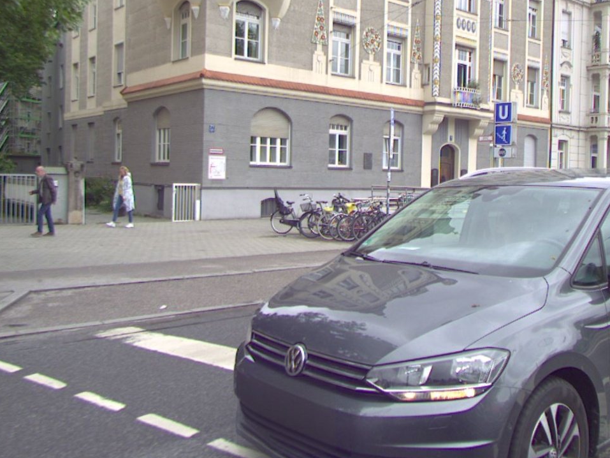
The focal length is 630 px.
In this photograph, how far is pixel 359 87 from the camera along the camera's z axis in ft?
86.9

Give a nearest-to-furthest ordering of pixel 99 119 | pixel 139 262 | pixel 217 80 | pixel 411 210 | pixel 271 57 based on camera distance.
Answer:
1. pixel 411 210
2. pixel 139 262
3. pixel 217 80
4. pixel 271 57
5. pixel 99 119

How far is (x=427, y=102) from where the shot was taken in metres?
28.8

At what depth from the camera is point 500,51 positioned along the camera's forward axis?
3250cm

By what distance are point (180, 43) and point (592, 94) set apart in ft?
88.7

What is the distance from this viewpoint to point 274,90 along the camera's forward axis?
23.7m

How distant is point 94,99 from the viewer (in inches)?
1411

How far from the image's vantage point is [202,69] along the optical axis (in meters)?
21.7

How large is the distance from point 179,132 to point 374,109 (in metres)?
8.60

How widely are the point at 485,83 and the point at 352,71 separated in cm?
811

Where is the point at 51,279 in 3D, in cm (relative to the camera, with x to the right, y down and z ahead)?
(-348, 66, 893)

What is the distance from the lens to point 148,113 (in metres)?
25.7

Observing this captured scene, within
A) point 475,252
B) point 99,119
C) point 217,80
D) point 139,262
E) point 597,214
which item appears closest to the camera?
point 597,214

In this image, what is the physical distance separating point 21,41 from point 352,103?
2915 centimetres

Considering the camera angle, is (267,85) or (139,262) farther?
(267,85)

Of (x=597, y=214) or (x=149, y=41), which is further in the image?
(x=149, y=41)

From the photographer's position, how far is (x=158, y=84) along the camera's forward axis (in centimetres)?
2459

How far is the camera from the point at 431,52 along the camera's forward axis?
28.6m

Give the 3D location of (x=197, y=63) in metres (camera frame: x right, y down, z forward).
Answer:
(-3.81, -5.66, 22.29)

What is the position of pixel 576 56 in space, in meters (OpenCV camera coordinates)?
(16.56, -10.11, 37.38)

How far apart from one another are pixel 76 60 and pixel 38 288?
33.7 metres

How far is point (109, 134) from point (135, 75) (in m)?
6.13

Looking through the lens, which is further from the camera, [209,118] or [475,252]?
[209,118]
